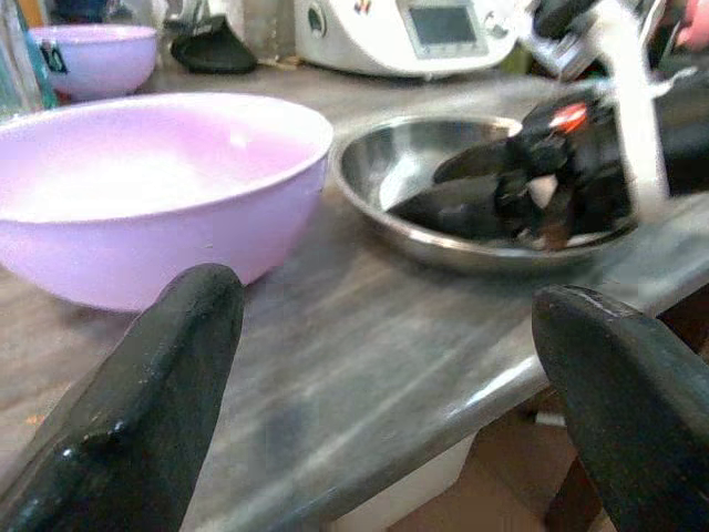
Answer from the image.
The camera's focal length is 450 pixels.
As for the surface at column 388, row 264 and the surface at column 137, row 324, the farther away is the surface at column 388, row 264.
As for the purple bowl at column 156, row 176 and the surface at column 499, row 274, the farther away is the purple bowl at column 156, row 176.
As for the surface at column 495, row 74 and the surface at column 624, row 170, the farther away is the surface at column 495, row 74.
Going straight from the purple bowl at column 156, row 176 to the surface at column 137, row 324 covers 19.0 cm.
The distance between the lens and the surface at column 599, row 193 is 17.7 cm.
